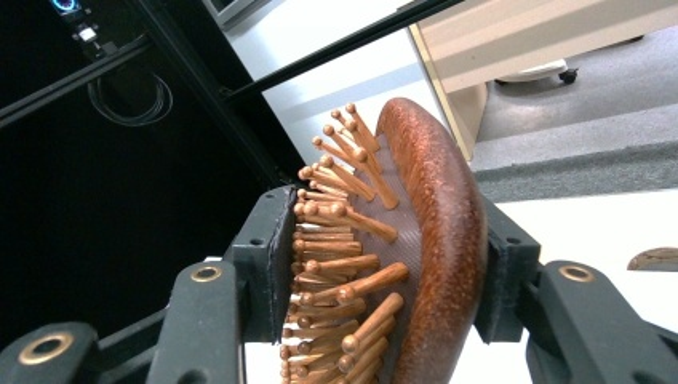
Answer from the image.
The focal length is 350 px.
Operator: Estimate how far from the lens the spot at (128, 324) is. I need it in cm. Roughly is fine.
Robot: about 123cm
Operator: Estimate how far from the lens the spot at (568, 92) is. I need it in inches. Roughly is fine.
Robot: about 58in
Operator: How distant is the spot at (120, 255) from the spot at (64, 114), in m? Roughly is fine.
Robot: about 0.50m
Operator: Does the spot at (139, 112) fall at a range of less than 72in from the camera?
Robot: yes
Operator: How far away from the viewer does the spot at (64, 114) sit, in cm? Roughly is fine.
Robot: about 111cm
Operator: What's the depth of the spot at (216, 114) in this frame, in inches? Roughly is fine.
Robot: about 54in
